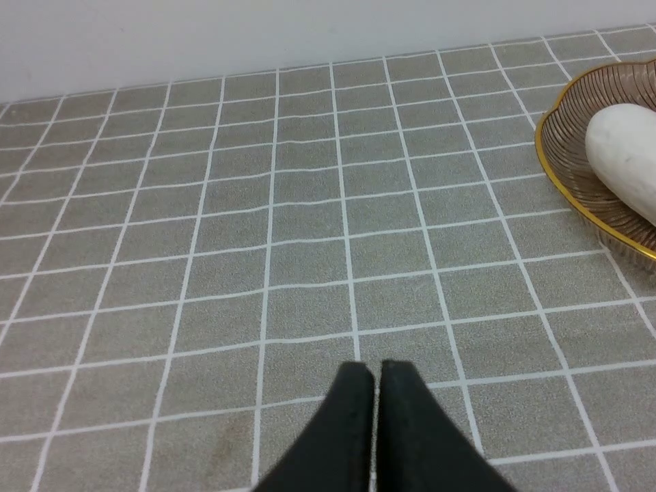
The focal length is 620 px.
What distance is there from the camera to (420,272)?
13.82 inches

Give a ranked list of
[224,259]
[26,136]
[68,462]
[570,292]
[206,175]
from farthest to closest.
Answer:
[26,136] → [206,175] → [224,259] → [570,292] → [68,462]

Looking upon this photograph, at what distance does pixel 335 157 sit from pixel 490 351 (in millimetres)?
211

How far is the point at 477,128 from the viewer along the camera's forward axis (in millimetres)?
467

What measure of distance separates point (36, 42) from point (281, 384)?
421 mm

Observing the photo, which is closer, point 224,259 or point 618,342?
point 618,342

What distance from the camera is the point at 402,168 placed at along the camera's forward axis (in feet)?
1.436

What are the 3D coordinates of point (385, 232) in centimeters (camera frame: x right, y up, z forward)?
(3.6, 0.8, 38.2)

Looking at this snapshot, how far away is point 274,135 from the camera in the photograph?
1.621 ft

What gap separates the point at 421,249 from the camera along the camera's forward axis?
36.6cm

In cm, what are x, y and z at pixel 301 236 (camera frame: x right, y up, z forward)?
(-1.7, 0.6, 38.9)

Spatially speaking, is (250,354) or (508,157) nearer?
(250,354)

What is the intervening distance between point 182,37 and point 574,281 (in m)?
0.403

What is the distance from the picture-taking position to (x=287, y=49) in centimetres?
57.1

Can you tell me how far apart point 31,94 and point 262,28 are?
0.729ft

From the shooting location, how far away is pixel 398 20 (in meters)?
0.555

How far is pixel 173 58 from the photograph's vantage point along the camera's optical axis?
0.571 m

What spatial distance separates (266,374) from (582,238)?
0.658 feet

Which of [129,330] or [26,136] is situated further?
[26,136]

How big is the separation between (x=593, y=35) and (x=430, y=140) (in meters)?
0.211

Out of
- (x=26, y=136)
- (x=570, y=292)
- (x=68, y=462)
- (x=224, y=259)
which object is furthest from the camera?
(x=26, y=136)

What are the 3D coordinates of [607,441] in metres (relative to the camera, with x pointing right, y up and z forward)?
(0.119, -0.083, 0.257)

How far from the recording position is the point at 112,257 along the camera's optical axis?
0.392 metres
